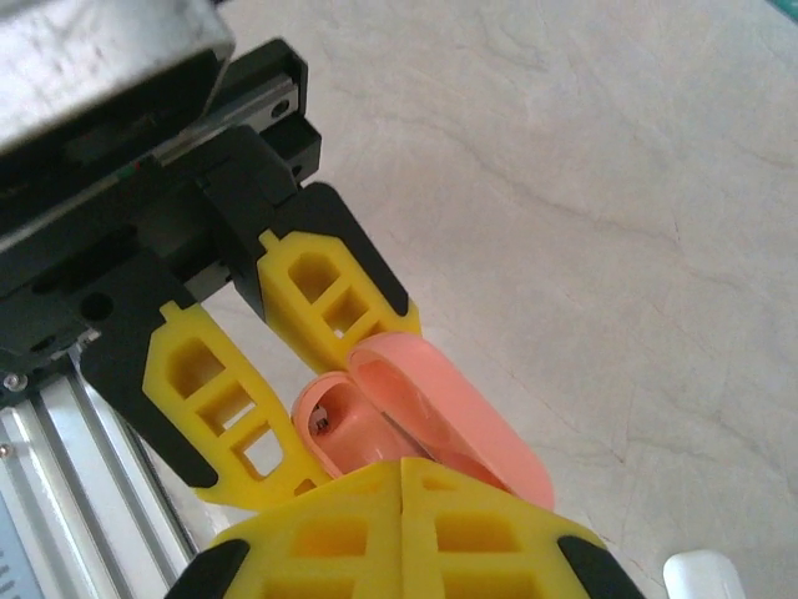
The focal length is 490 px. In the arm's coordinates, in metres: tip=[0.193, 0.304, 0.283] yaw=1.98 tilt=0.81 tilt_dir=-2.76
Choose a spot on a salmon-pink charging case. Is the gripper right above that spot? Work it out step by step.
Salmon-pink charging case: at (403, 402)
Spot straight below the gripper: (388, 484)
Error right in the image: about 0.001 m
Error up in the image: about 0.017 m
Image right, in the arm's axes = (cos(yaw), sin(yaw)) = (cos(1.98), sin(1.98)) = (-0.398, 0.917)
Image up, in the arm's axes = (-sin(yaw), cos(yaw)) = (-0.917, -0.398)
Move = error right * image right + error up * image up = 0.001 * (-0.398, 0.917) + 0.017 * (-0.917, -0.398) = (-0.016, -0.006) m
Target = tip + move = (0.193, 0.304) + (-0.016, -0.006) = (0.177, 0.298) m
Length of the move = sqrt((-0.016)^2 + (-0.006)^2) = 0.017 m
Lined up (within 0.02 m)? 0.017 < 0.02, so yes
